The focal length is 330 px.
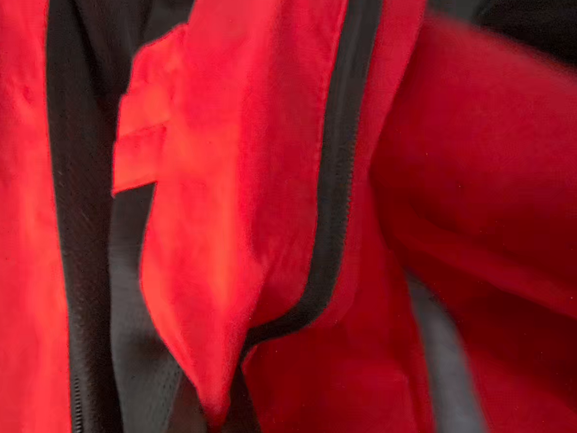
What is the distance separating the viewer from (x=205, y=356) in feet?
0.26

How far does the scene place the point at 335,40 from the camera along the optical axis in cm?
8.6

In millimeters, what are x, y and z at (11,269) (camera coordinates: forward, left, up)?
(116, 114, -21)

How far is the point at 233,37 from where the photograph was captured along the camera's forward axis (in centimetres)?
8.8

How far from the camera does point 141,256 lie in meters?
0.10

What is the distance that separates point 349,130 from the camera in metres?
0.09

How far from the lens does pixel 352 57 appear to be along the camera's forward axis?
8.8 centimetres

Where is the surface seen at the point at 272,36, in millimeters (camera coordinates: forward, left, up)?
(82, 4, 43)

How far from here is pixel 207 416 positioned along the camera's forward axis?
0.240 ft

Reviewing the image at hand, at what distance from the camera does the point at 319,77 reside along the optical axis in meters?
0.09

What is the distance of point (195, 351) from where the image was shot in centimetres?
7.9
